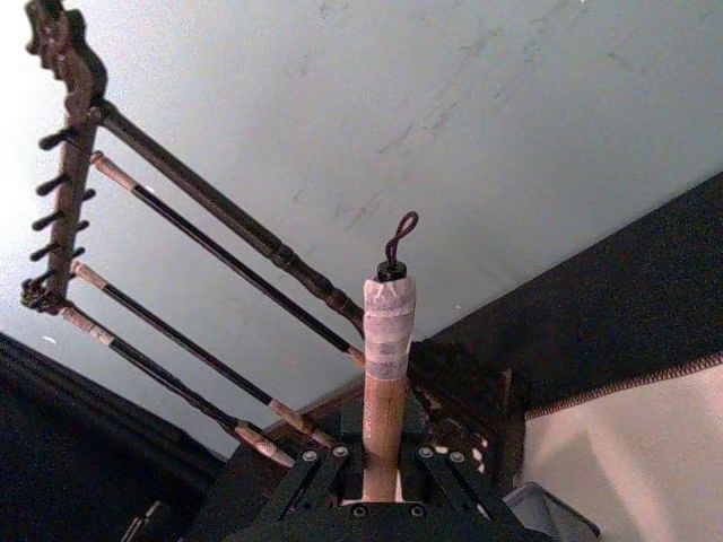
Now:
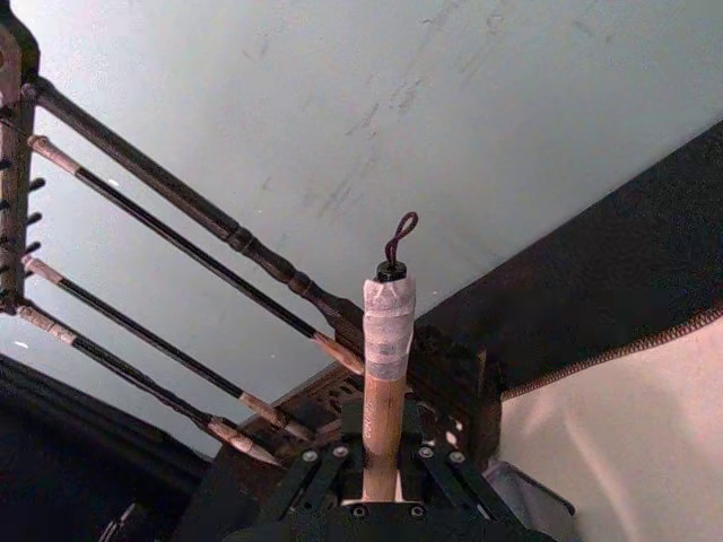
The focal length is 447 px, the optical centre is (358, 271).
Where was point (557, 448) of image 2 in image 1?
[582, 470]
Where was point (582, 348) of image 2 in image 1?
[609, 371]
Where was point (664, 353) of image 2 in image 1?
[693, 382]
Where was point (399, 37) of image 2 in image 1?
[436, 62]
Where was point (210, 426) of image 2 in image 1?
[237, 430]
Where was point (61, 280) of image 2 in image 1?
[106, 286]
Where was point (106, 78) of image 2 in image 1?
[151, 92]
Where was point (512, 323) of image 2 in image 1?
[537, 342]
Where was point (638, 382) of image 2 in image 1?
[666, 409]
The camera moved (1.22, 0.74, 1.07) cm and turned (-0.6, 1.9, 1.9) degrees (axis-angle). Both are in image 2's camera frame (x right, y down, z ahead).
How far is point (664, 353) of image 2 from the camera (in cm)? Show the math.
Match in image 1: (693, 382)
Lens distortion: small
Without the rotation = (693, 382) rotated by (0.6, -1.9, -1.9) degrees = (673, 364)
Disparity in y = 364 - 353 = 11 px
Pixels from centre = 364 - 271 = 93 px
Depth = (focal length · move down - pixels from centre · move ahead) / disparity = (447 · 0.74 - 93 · 1.07) / 11 = (330.78 - 99.51) / 11 = 231.27 / 11 = 21.0 cm
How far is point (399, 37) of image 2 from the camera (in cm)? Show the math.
Match in image 1: (436, 62)
Lens distortion: small
Without the rotation = (436, 62) rotated by (0.6, -1.9, -1.9) degrees = (414, 55)
Disparity in y = 55 - 37 = 18 px
Pixels from centre = 55 - 271 = -216 px
Depth = (focal length · move down - pixels from centre · move ahead) / disparity = (447 · 0.74 - (-216) · 1.07) / 18 = (330.78 - (-231.12)) / 18 = 561.9 / 18 = 31.2 cm
